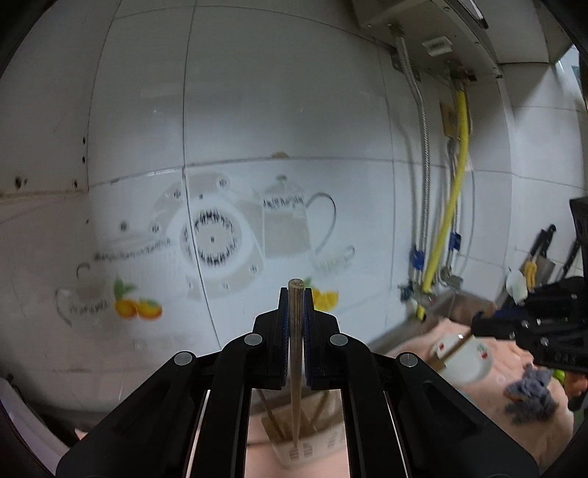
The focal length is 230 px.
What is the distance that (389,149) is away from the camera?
0.35m

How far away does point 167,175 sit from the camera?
21.4 cm

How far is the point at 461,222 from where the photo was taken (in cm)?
52.4

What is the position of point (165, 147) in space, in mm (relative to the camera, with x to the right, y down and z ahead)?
(-144, -99, 206)

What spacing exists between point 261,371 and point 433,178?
509 mm

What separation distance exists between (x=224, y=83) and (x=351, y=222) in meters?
0.27

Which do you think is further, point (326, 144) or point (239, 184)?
point (326, 144)

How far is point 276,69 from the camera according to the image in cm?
24.1

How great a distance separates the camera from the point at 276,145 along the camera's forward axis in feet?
0.86

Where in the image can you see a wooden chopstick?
[296, 353]

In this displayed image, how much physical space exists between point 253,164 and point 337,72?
0.21 m

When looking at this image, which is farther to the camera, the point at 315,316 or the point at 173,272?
the point at 173,272

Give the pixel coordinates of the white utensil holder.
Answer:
(308, 450)

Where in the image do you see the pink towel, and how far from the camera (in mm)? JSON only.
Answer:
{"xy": [422, 346], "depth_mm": 458}

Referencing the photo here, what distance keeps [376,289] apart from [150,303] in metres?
0.37

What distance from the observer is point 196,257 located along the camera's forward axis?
248 millimetres

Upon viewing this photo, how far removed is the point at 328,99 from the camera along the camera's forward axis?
281mm

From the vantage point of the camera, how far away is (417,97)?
0.28 m

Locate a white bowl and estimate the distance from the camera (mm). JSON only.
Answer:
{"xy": [465, 361], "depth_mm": 392}

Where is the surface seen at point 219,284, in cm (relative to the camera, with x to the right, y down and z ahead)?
(-9.5, 5.7, 26.6)

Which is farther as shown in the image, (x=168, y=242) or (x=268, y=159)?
(x=268, y=159)
